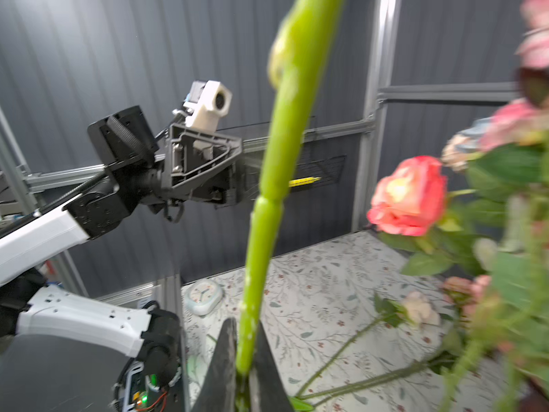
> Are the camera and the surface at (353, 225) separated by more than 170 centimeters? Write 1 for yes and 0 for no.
0
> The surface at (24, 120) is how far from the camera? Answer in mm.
448 millimeters.
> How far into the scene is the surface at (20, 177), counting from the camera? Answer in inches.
18.2 inches.
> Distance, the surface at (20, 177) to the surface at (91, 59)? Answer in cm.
30.7 centimeters.
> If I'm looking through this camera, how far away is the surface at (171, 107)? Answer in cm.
56.8 centimeters.
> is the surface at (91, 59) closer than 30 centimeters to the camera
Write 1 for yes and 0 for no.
0
